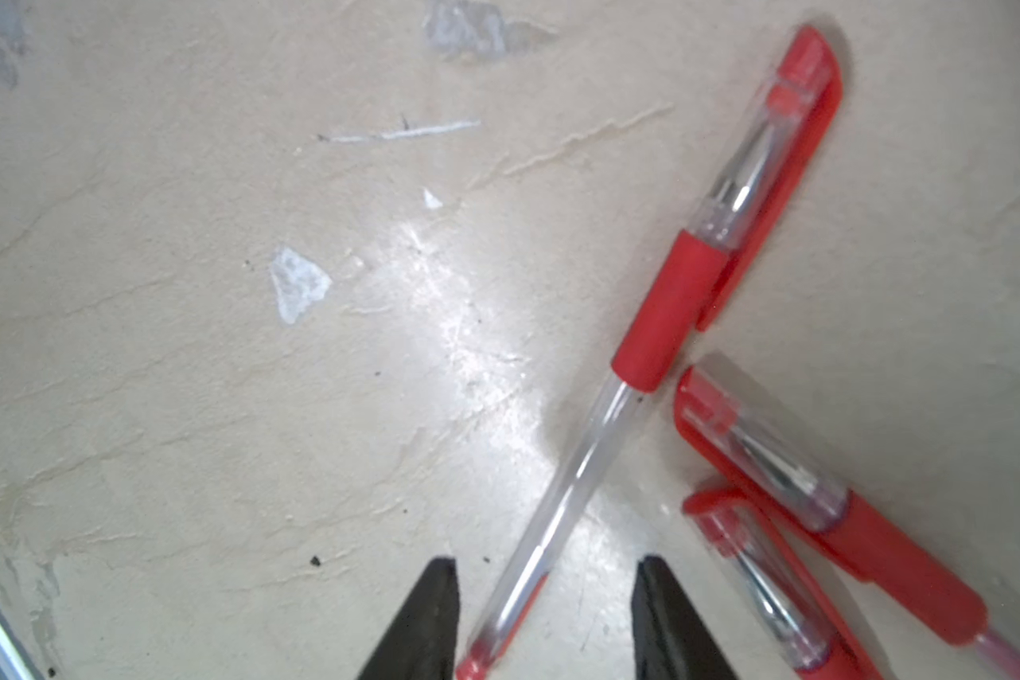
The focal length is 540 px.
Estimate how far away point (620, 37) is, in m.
0.104
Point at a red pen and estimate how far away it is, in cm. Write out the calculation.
Position in the image: (818, 649)
Endpoints: (780, 652), (834, 615)
Apparent size = sqrt((834 - 780)^2 + (652 - 615)^2) = 65 px
Physical size ≈ 1.3 cm
Distance = focal length * physical size / apparent size = 540 * 1.3 / 65 = 10.8 cm
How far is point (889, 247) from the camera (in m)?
0.098
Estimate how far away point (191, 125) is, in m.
0.134
